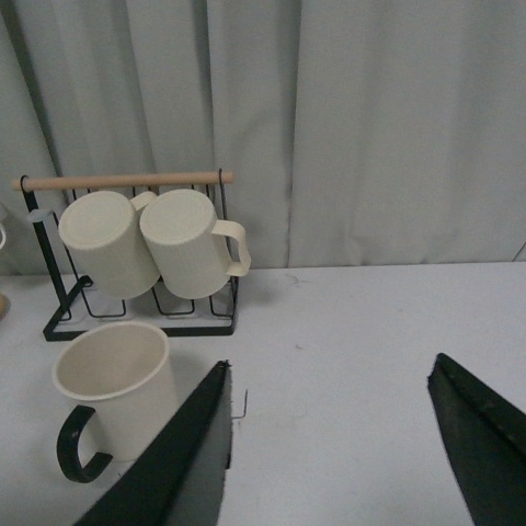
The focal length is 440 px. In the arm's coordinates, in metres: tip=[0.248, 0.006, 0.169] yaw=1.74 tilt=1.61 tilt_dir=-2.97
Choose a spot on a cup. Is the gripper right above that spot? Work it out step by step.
Cup: at (183, 232)
Going straight down, the gripper lands: below the picture
Offset right in the picture ~ -0.101 m
Offset up in the picture ~ 0.308 m
Picture right, in the arm's axes = (cos(yaw), sin(yaw)) = (cos(1.74), sin(1.74)) = (-0.168, 0.986)
Picture up, in the arm's axes = (-sin(yaw), cos(yaw)) = (-0.986, -0.168)
Move = offset right * picture right + offset up * picture up = -0.101 * (-0.168, 0.986) + 0.308 * (-0.986, -0.168) = (-0.287, -0.151) m
Target = tip + move = (0.248, 0.006) + (-0.287, -0.151) = (-0.039, -0.145) m
Distance to move = sqrt((-0.287)**2 + (-0.151)**2) = 0.324 m
Lined up (within 0.02 m)? 0.324 >= 0.02, so no
